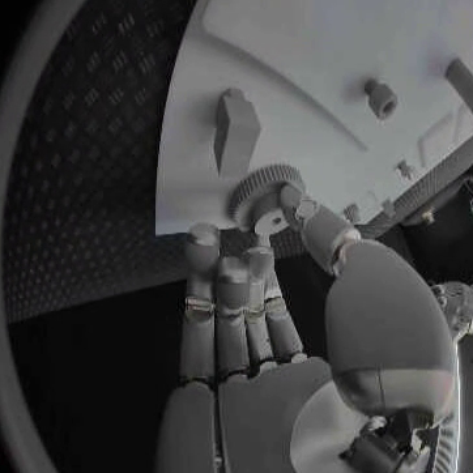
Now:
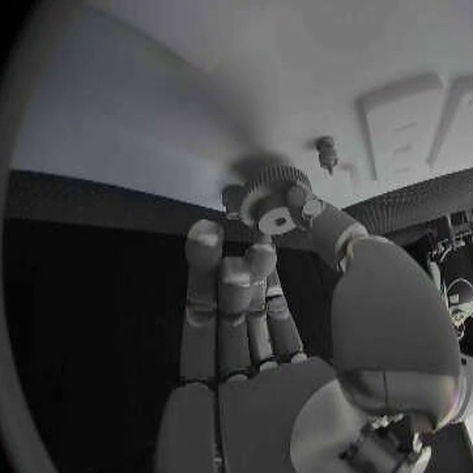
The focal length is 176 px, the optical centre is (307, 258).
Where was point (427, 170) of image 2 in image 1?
[454, 144]
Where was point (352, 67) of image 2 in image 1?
[418, 126]
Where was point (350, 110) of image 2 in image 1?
[415, 141]
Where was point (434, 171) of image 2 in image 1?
[458, 142]
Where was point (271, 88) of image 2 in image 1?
[387, 147]
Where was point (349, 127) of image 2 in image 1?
[414, 148]
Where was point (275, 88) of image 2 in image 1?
[389, 146]
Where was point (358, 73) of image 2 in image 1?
[420, 127]
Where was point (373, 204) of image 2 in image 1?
[421, 180]
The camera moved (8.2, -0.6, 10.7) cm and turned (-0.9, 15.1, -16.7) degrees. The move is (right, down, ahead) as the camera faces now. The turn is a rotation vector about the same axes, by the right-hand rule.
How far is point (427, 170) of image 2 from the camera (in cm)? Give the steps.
Same point in image 1: (454, 144)
Lens distortion: too large to triangulate
Estimated depth ≈ 17.7 cm
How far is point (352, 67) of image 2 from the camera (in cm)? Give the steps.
Same point in image 1: (418, 126)
Lens distortion: too large to triangulate
Estimated depth ≈ 6.5 cm
